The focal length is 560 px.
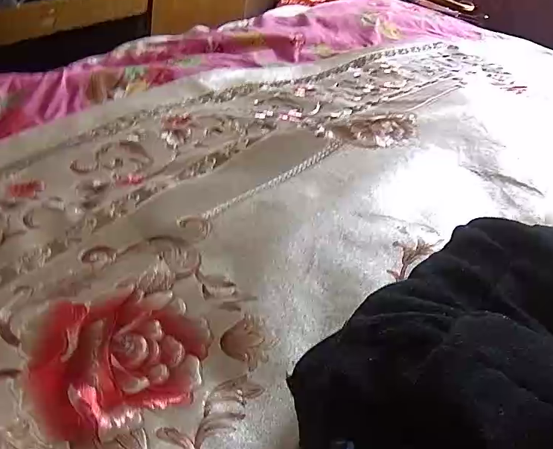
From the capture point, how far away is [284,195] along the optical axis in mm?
367

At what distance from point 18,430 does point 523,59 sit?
3.407 feet

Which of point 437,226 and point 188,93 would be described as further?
point 188,93

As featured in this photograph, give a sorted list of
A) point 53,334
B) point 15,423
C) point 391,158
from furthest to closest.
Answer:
point 391,158
point 53,334
point 15,423

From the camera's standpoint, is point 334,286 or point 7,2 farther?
point 7,2

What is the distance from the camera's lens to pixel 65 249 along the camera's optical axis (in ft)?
1.036

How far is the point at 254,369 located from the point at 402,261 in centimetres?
11.3

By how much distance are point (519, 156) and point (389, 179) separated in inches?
5.54

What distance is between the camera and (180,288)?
28.3cm

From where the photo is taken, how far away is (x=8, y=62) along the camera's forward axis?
3.276 feet

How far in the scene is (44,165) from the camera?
40.1cm

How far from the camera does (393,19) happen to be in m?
1.073

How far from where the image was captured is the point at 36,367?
0.234 metres

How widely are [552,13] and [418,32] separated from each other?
1310mm

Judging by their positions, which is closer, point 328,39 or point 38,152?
point 38,152

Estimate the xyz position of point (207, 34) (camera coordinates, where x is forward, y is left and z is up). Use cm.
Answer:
(76.5, 10.5, 27.4)

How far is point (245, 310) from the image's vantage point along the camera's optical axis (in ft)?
0.881

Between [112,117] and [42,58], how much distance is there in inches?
28.75

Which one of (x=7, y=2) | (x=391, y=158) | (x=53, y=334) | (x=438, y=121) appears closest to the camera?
(x=53, y=334)

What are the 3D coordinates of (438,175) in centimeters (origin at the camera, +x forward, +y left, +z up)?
(40.5, -12.0, 3.9)

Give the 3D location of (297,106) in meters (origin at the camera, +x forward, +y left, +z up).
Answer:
(0.540, -0.018, 0.117)

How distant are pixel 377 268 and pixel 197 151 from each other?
0.191 m

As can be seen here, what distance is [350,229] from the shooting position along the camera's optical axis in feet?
1.086
